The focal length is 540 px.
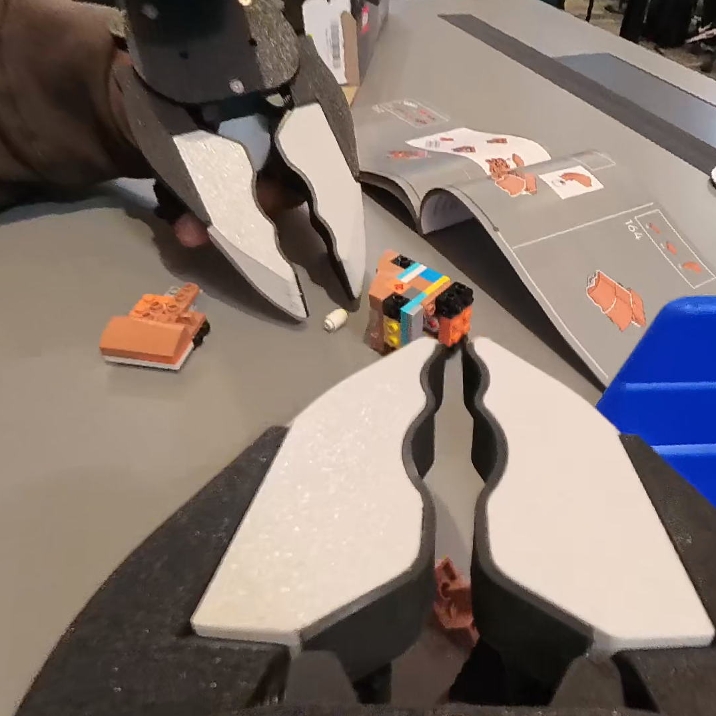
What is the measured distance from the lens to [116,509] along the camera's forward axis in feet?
0.68

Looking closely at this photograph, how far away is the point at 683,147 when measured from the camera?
41.5 cm

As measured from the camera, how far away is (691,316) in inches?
4.54

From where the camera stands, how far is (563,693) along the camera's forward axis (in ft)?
0.17

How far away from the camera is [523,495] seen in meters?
0.08

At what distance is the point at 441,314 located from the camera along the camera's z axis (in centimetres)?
23.4

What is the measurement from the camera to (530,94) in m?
0.50
